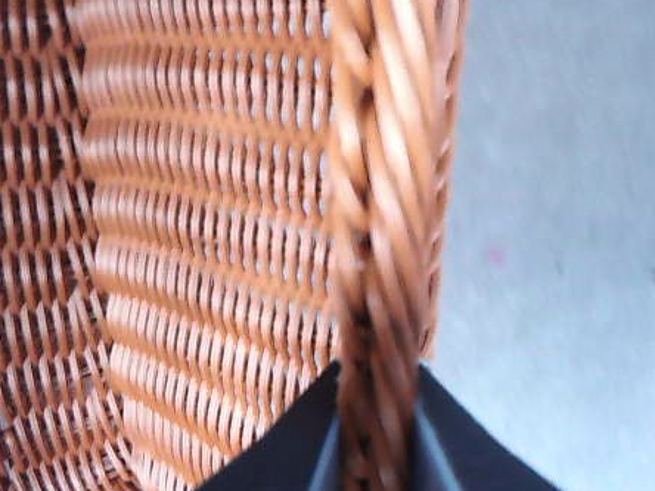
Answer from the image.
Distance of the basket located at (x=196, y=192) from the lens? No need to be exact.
22 cm
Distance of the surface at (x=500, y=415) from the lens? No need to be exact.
39 cm
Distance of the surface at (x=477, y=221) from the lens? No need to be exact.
41 cm
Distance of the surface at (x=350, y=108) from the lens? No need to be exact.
10 cm
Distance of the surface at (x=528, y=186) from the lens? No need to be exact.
40 cm
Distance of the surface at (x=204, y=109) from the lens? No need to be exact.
21 cm
